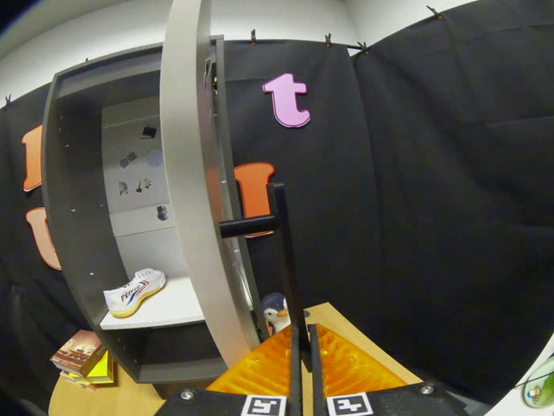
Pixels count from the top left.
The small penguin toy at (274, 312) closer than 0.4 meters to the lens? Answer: No
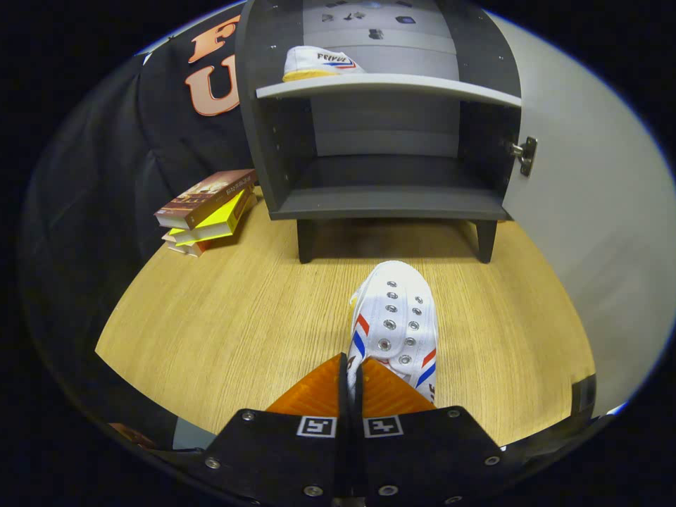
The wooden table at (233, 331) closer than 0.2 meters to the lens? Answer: No
